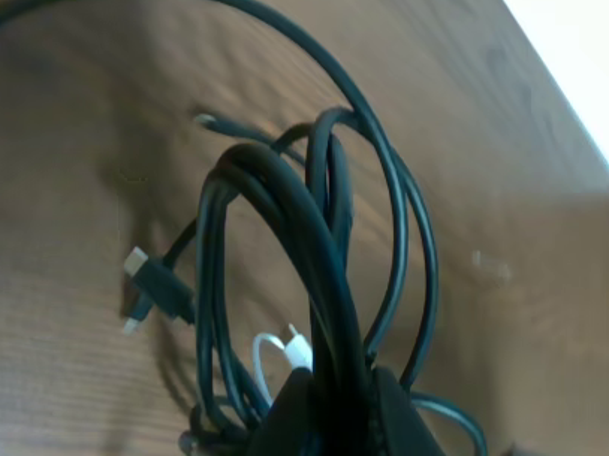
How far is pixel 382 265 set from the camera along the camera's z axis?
356 mm

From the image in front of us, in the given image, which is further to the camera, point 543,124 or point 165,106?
point 543,124

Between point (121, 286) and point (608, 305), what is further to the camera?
point (608, 305)

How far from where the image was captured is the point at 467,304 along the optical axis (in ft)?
1.447

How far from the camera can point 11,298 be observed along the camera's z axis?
0.643ft

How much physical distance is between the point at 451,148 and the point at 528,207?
0.187 meters

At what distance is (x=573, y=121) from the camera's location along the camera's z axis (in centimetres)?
69.8

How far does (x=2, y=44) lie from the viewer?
198 millimetres

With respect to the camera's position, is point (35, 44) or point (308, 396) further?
point (35, 44)

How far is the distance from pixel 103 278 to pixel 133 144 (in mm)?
63

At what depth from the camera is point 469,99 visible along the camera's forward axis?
1.530 ft

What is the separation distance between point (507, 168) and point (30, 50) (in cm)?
46.0

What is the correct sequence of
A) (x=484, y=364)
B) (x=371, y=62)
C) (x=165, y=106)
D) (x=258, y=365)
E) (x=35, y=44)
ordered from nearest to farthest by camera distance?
(x=35, y=44)
(x=165, y=106)
(x=258, y=365)
(x=371, y=62)
(x=484, y=364)

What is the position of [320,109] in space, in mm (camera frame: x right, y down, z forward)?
(11, -78, 320)

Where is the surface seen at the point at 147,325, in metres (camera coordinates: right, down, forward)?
(-0.072, 0.045, 0.232)

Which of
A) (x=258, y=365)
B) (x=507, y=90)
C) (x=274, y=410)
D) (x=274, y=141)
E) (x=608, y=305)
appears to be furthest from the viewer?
(x=608, y=305)

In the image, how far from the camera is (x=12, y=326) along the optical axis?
0.196 metres

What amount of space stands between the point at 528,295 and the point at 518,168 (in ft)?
0.484

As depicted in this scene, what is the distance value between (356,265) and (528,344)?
0.315m

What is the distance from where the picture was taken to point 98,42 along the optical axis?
0.734 feet

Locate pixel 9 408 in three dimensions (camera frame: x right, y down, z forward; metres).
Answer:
(-0.112, 0.069, 0.194)

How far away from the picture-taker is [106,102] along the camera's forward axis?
225 mm

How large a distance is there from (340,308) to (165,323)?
6.82 inches
